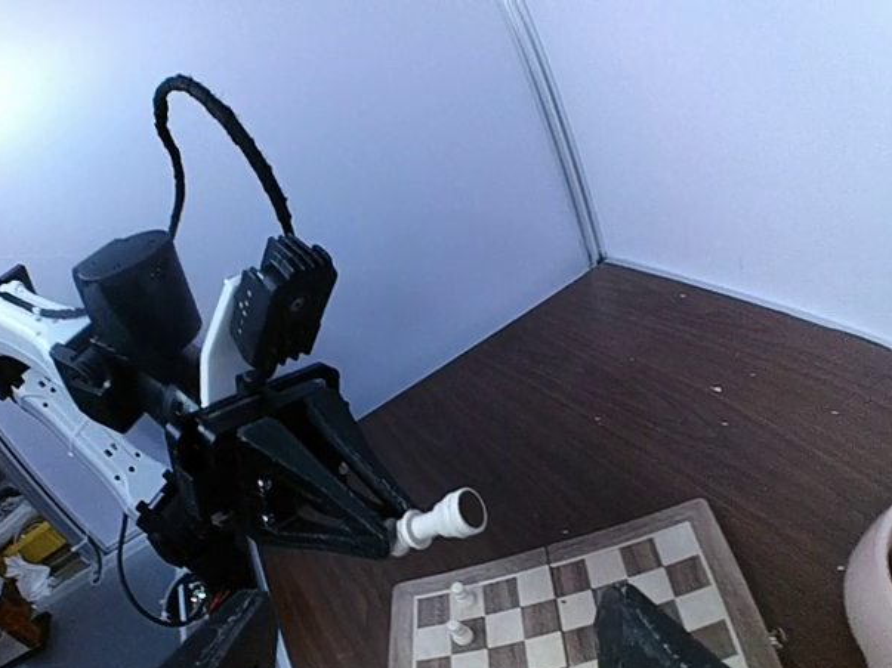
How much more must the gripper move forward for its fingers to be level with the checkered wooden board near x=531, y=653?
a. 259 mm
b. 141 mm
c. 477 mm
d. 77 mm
b.
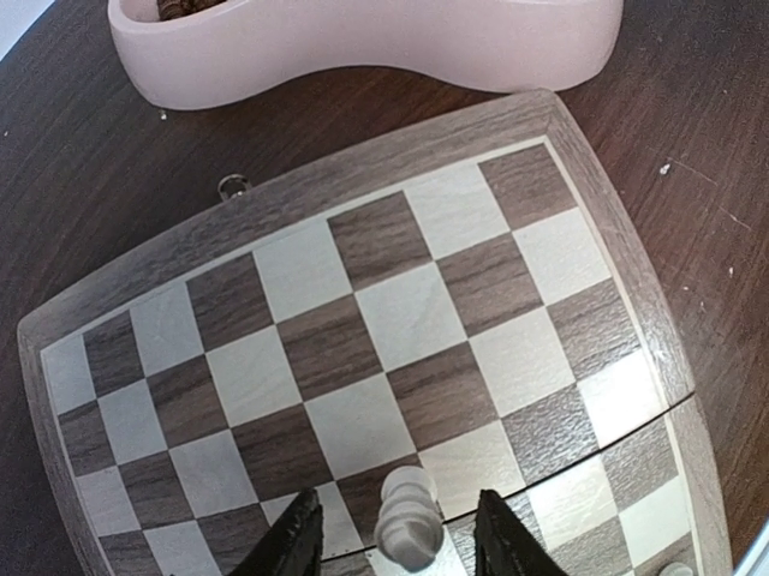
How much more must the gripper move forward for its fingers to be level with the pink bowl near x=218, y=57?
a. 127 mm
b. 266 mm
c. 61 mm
a.
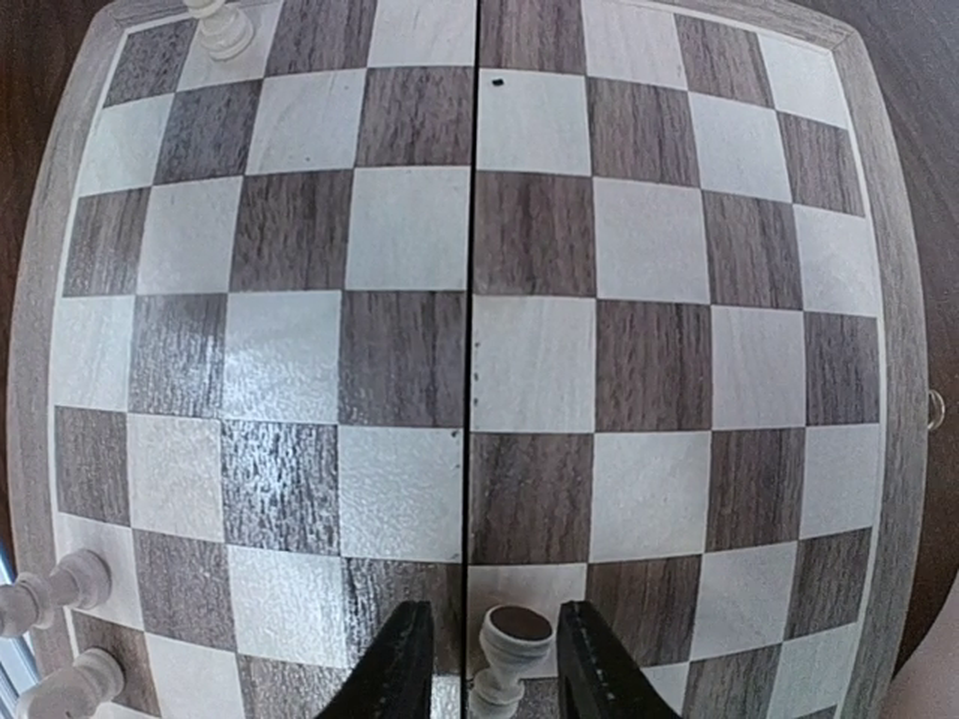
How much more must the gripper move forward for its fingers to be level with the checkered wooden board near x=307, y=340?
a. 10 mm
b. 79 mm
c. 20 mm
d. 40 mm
d.
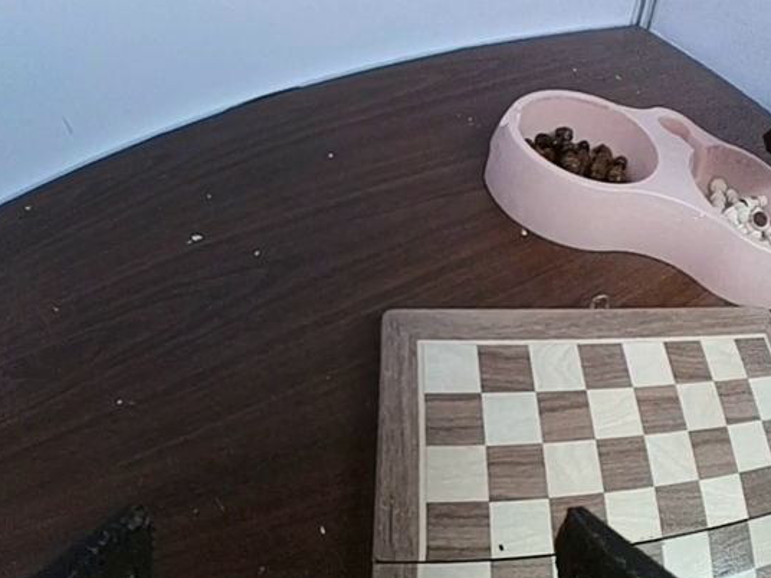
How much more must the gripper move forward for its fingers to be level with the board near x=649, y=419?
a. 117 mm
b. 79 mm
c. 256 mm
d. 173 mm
a.
